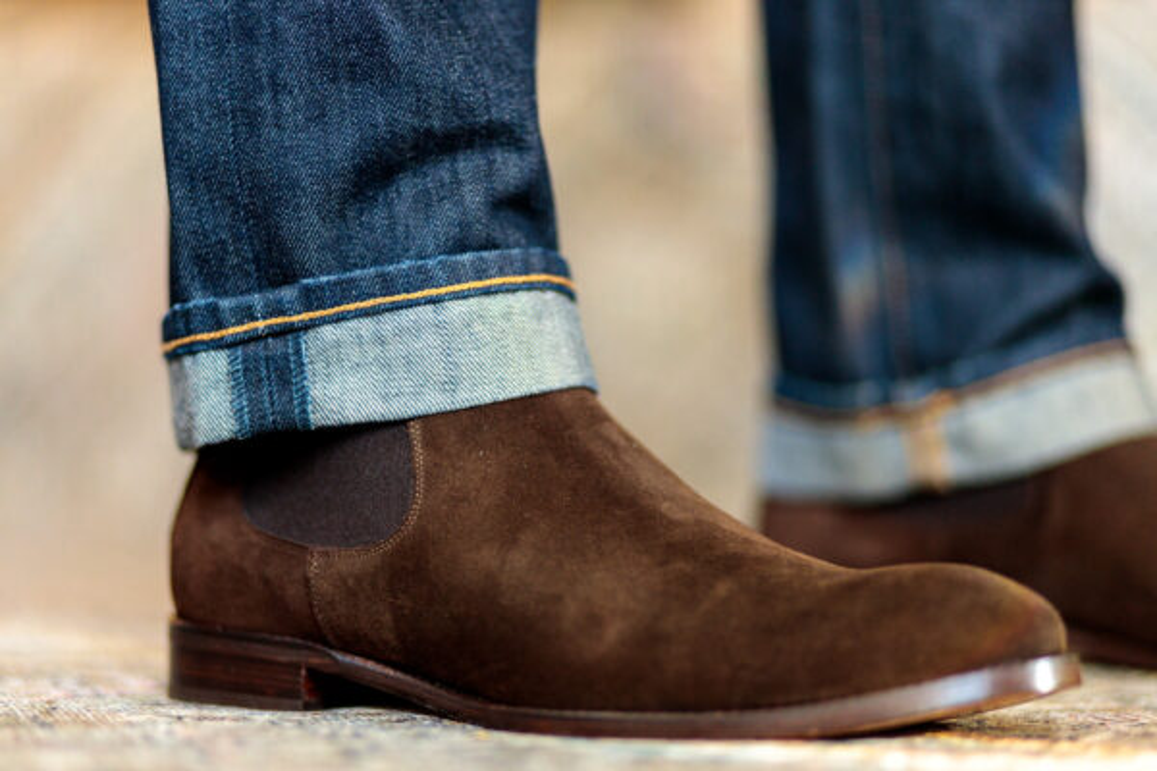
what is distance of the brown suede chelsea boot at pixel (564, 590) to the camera 57.9 centimeters
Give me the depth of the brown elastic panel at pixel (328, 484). 62.7 centimeters
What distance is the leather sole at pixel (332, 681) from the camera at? 63.5 centimeters
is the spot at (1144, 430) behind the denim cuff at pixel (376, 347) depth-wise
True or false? true
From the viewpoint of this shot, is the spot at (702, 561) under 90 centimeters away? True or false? true
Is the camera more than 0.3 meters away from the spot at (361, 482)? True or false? true
